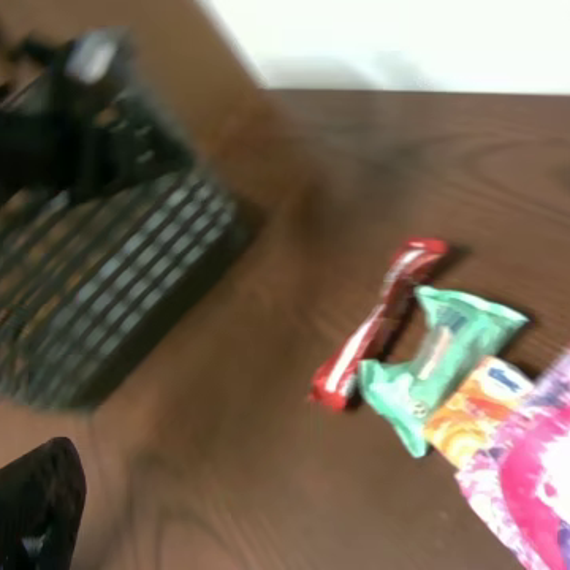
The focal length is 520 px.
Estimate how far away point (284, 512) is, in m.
0.401
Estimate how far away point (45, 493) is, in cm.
8.3
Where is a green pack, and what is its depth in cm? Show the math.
Location: (471, 323)
Opposite edges: (386, 417), (476, 298)
Apparent size = sqrt((476 - 386)^2 + (417 - 298)^2) = 149 px
Physical size: about 11.1 cm
Depth = focal length * physical size / apparent size = 520 * 11.1 / 149 = 38.7 cm
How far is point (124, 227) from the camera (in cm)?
55.2
